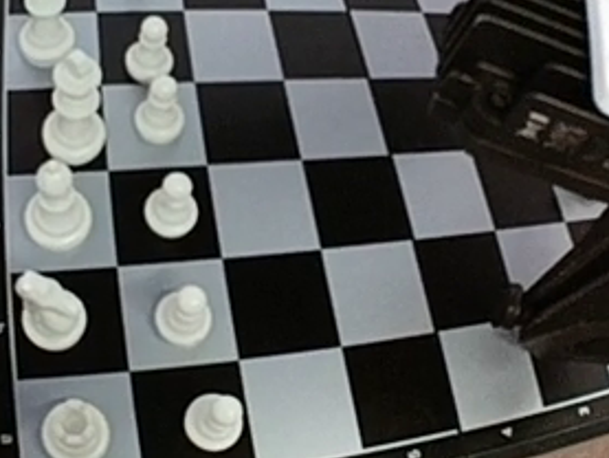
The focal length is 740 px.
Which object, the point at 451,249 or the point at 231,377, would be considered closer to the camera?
the point at 231,377

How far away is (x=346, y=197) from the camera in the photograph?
0.792 feet

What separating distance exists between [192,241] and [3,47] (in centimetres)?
9.3

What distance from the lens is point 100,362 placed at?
199 mm

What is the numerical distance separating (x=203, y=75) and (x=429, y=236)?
0.093 meters

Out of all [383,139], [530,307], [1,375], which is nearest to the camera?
[1,375]

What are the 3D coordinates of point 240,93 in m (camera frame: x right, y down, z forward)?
(-0.022, -0.046, 0.247)

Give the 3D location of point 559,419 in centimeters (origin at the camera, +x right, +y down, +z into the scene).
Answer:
(8.4, 6.4, 23.0)

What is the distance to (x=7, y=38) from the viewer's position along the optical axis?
231 mm

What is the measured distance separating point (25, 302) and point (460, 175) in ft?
0.499

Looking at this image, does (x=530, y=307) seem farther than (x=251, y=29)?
No

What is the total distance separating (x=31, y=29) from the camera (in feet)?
0.741

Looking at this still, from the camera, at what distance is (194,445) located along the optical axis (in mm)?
198

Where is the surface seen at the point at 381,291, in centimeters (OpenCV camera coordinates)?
(2.4, 2.0, 23.1)

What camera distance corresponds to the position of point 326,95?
256 mm

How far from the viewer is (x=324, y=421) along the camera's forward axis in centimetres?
21.0

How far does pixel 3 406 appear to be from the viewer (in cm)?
18.6

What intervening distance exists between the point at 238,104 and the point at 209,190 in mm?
34

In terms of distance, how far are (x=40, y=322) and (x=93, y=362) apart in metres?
0.019

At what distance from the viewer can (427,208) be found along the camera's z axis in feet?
0.814

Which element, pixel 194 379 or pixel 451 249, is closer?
pixel 194 379

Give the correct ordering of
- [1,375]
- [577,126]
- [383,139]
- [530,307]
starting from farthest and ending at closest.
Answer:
[383,139]
[530,307]
[1,375]
[577,126]

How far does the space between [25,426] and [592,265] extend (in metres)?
0.163
